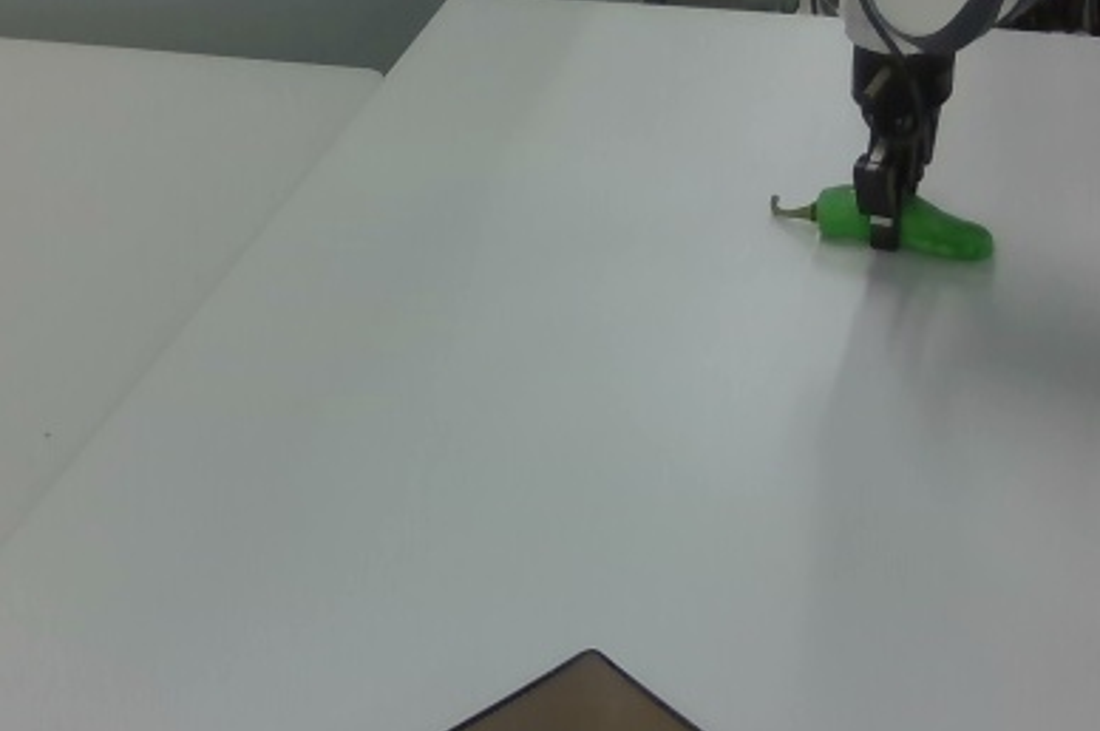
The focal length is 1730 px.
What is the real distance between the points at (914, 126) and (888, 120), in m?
0.045
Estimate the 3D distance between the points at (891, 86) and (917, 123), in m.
0.070
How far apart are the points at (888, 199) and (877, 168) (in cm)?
3.3
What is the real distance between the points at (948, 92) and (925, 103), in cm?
2.5
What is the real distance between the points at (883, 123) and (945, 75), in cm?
5.6
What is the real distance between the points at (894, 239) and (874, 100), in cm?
13.2
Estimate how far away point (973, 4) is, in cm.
112.2
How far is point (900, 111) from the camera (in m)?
1.322
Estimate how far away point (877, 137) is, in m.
1.343
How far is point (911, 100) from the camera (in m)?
1.315
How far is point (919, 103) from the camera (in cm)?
131.7
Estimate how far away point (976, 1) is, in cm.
112.0
